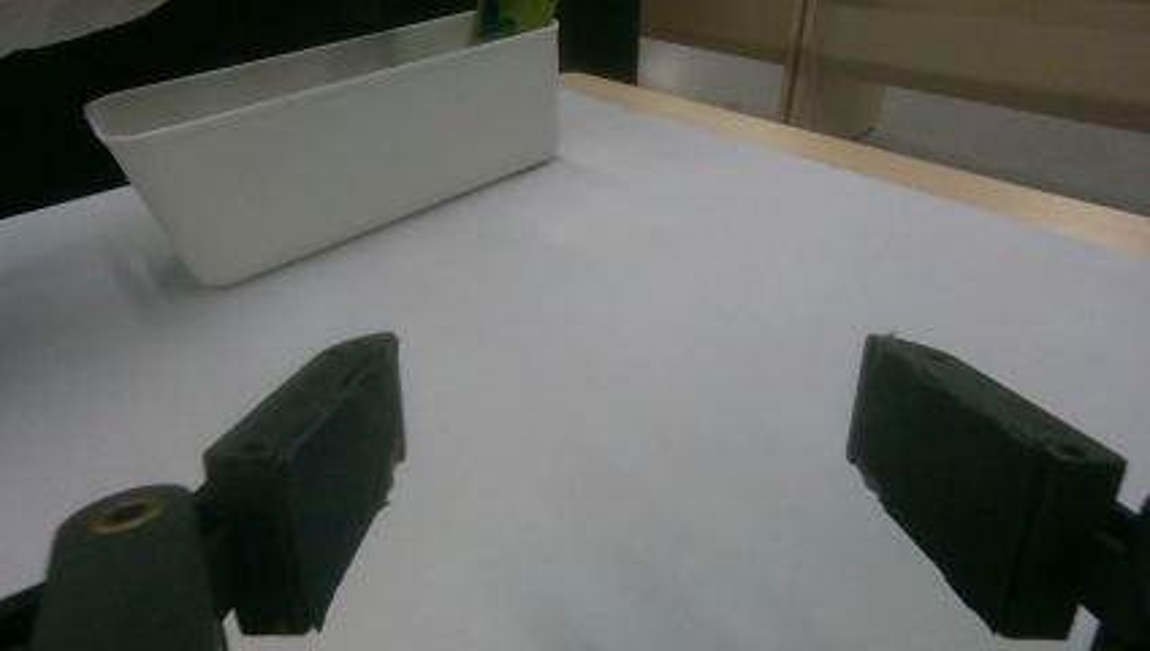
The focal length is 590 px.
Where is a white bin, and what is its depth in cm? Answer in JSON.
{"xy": [280, 153], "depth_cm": 32.2}
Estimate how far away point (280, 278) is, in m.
0.347
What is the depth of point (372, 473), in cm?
8.1
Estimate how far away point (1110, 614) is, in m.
0.063
